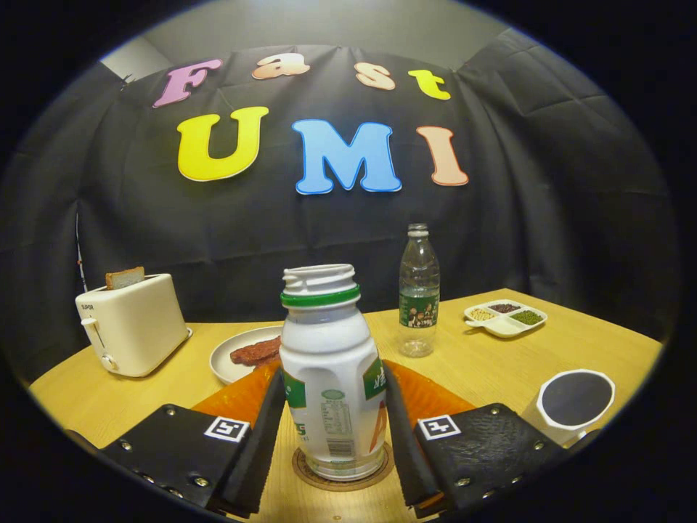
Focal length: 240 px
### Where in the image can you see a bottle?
(333,378)

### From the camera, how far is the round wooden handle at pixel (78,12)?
I don't see any round wooden handle in this image.

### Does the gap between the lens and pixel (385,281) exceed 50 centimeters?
Yep

